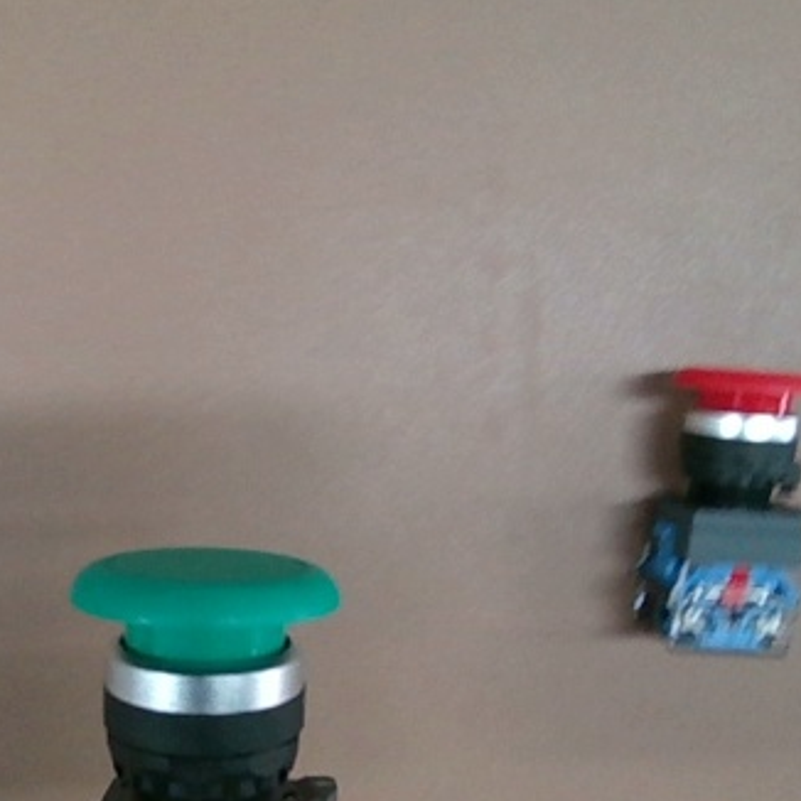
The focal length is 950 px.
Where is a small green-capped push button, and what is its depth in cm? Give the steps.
Position in the image: (202, 610)
Edges: (82, 610), (332, 610)
Size in the image = 332 − 82 = 250 px
True size ≈ 3.5 cm
Distance = focal length × true size ÷ size in the image = 950 × 3.5 ÷ 250 = 13.3 cm
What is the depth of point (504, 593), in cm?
28.5
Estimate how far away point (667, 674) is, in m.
0.29
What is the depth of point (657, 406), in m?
0.28
